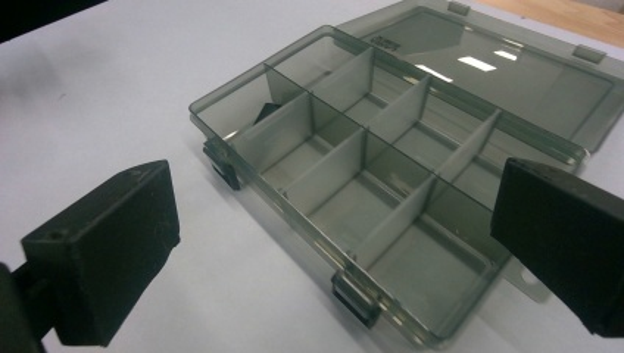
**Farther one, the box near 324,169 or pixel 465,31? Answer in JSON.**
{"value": "pixel 465,31"}

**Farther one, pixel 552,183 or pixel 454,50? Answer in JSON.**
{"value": "pixel 454,50"}

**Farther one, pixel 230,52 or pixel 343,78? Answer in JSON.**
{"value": "pixel 230,52"}

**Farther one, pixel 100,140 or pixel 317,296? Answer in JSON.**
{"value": "pixel 100,140"}

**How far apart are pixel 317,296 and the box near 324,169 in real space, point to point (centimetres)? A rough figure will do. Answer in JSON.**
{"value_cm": 7}

